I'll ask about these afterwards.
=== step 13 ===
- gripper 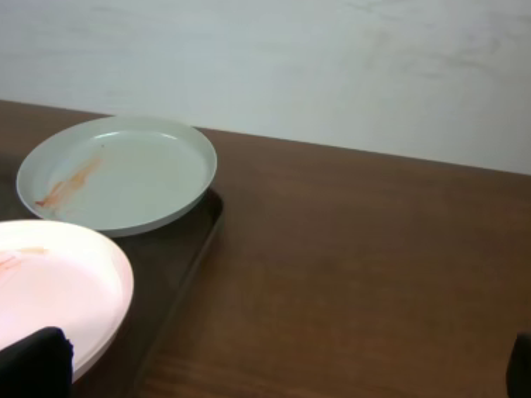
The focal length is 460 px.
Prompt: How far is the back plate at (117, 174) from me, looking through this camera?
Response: 50.7 cm

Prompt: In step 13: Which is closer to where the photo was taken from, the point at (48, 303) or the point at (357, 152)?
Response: the point at (48, 303)

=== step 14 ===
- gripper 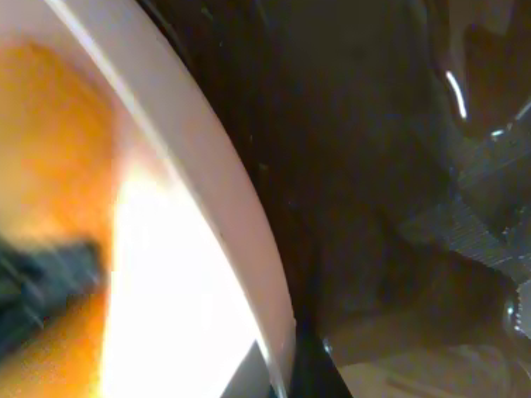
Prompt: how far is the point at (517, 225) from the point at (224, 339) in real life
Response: 7.4 cm

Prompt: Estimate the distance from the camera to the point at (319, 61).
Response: 6.8 cm

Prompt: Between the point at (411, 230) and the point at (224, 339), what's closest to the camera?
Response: the point at (411, 230)

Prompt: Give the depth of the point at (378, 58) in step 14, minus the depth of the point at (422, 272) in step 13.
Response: -33.9 cm

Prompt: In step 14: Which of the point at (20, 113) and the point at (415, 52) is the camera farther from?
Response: the point at (20, 113)

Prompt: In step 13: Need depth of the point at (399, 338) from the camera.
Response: 33.3 cm

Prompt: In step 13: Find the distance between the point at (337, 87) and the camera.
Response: 59.3 cm

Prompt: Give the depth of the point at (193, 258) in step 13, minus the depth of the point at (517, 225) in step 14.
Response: 33.9 cm

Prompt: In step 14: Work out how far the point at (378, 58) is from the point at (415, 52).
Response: 0.5 cm

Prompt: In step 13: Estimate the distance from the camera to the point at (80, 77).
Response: 66.6 cm

